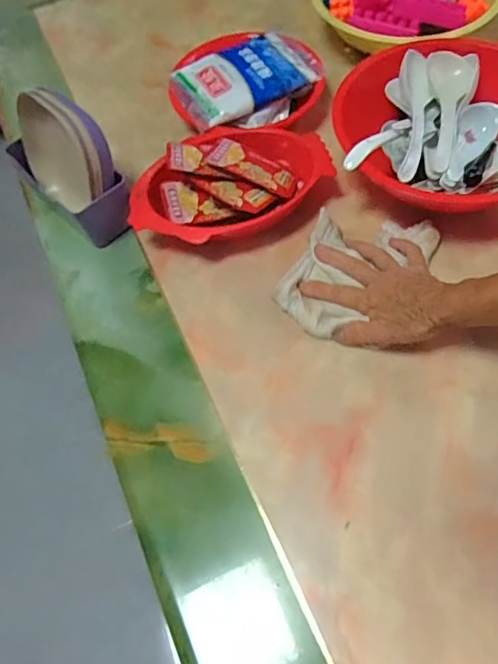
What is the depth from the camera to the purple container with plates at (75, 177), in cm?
53.6
